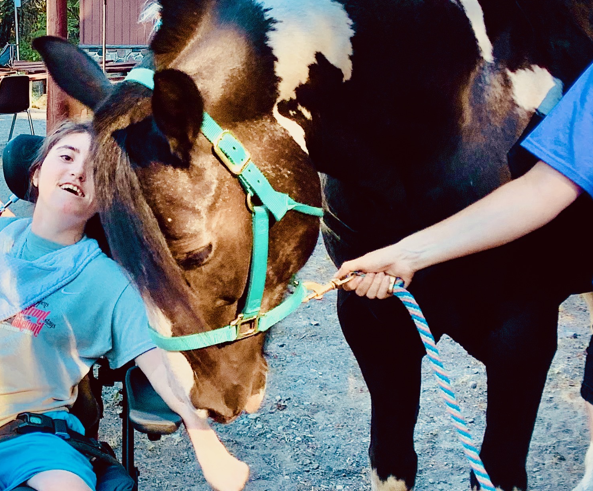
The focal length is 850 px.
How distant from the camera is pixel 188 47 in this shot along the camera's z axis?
5.42ft

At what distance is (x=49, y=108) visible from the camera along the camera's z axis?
21.9 feet

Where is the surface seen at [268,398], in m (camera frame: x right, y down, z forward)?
(-0.15, 0.80, 4.36)

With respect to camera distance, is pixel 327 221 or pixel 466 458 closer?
pixel 327 221

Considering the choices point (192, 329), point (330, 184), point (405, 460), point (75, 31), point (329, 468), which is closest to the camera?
point (192, 329)

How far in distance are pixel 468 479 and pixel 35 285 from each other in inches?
78.5

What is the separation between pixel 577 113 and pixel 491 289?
24.2 inches

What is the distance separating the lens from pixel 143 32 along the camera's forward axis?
20.1 m

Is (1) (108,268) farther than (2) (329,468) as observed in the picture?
No

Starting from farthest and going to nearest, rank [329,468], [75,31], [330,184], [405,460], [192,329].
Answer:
[75,31]
[329,468]
[405,460]
[330,184]
[192,329]

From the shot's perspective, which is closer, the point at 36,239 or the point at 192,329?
the point at 192,329

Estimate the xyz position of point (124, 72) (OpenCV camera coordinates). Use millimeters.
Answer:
(-2450, -2447, 12038)

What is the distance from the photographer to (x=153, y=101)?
1.50 m

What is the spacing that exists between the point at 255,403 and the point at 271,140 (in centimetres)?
57

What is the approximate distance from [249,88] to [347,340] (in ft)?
3.49

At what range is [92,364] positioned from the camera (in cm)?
230

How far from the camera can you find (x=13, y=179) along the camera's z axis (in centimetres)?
247

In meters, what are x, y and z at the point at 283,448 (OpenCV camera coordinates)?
(-0.06, 0.93, 3.85)

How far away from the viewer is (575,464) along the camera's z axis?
12.6ft

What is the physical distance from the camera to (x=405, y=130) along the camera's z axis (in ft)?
6.41

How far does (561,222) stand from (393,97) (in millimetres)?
660

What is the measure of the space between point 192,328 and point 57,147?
83 cm

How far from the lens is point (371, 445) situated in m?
2.71
